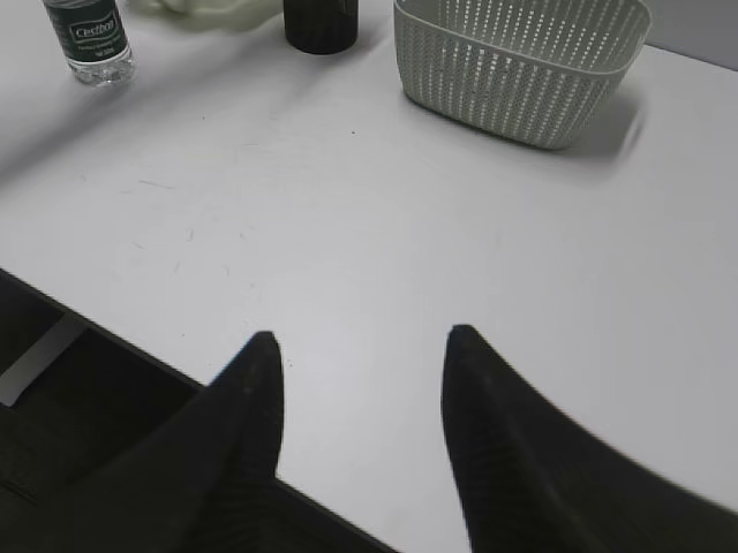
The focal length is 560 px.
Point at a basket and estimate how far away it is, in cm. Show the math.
Pixel: (524, 69)
Edge pixels: (400, 74), (624, 74)
Size in pixels = 624 - 400 = 224 px
Real size: about 19.2 cm
Distance from the camera = focal length * real size / size in pixels = 560 * 19.2 / 224 = 48.0 cm
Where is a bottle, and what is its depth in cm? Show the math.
Pixel: (88, 25)
Edge pixels: (63, 48), (123, 28)
Size in pixels = sqrt((123 - 63)^2 + (48 - 28)^2) = 63 px
Real size: about 5.6 cm
Distance from the camera = focal length * real size / size in pixels = 560 * 5.6 / 63 = 49.8 cm
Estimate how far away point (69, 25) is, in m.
0.501
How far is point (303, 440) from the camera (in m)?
0.342
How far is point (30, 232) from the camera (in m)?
0.437
